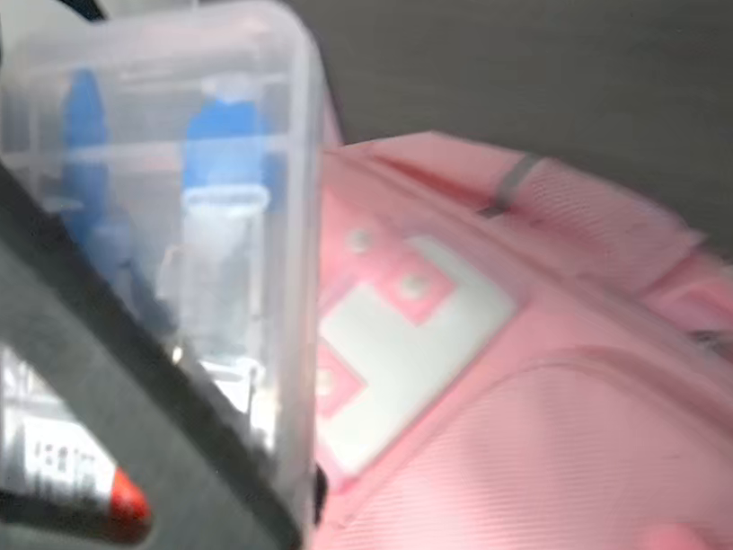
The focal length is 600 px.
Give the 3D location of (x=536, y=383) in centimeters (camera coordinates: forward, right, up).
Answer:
(28.0, 6.2, -4.1)

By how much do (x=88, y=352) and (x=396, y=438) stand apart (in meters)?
0.230

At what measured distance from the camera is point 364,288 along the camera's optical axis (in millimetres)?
314

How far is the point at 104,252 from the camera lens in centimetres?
6.9

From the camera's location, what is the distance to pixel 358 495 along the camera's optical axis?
0.883 feet

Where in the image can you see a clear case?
(169, 254)

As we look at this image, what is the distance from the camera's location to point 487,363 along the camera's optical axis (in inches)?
11.30

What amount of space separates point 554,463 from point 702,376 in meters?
0.066

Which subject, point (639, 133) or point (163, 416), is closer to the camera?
point (163, 416)

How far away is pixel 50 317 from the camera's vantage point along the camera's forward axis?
2.23 inches

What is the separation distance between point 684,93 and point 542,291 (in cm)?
22.9

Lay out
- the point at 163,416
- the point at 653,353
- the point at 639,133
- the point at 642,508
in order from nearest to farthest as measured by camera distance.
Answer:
the point at 163,416
the point at 642,508
the point at 653,353
the point at 639,133

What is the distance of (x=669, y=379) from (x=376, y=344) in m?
0.105

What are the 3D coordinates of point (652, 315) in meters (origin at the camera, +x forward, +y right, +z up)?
(0.315, 0.111, -0.018)

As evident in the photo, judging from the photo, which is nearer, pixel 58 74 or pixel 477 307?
pixel 58 74

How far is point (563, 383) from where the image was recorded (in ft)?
0.916

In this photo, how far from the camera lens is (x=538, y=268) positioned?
321mm

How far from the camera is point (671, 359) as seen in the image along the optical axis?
288mm
